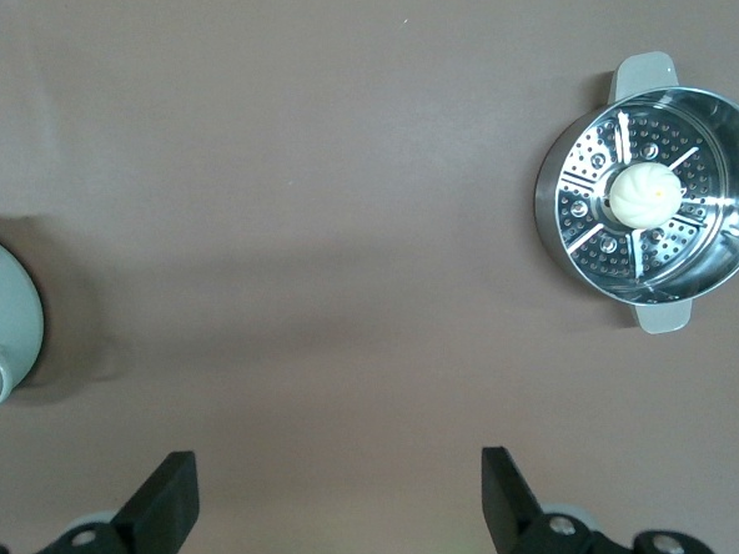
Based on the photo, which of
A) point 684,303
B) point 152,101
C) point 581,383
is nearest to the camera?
point 684,303

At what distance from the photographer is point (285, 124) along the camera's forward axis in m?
0.595

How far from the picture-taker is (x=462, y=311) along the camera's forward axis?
0.628 m

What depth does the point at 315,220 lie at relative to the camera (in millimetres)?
614

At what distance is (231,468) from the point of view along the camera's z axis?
2.235ft

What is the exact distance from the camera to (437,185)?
23.65 inches

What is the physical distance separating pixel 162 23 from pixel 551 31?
0.462 meters

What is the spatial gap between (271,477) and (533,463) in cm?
36.8

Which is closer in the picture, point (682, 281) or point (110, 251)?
point (682, 281)

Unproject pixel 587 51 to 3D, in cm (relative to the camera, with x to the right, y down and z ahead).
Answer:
(25.7, -26.6, 56.5)

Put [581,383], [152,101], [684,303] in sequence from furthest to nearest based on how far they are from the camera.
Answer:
[581,383] > [152,101] > [684,303]

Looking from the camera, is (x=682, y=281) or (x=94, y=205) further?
(x=94, y=205)

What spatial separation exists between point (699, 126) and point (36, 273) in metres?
0.847

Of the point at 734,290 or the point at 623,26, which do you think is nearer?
the point at 623,26

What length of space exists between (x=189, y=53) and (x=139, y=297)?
0.317m

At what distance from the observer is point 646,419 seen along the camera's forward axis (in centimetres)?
64.5

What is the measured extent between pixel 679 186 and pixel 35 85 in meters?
0.780

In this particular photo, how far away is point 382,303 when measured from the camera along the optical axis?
630 mm

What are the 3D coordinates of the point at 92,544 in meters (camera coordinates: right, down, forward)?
(-0.058, 0.056, 0.100)

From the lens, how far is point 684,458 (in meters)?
0.653

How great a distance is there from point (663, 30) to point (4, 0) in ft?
2.563

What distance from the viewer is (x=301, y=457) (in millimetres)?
674

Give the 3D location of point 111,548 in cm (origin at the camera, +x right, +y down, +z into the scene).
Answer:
(-5.3, 5.6, 9.9)
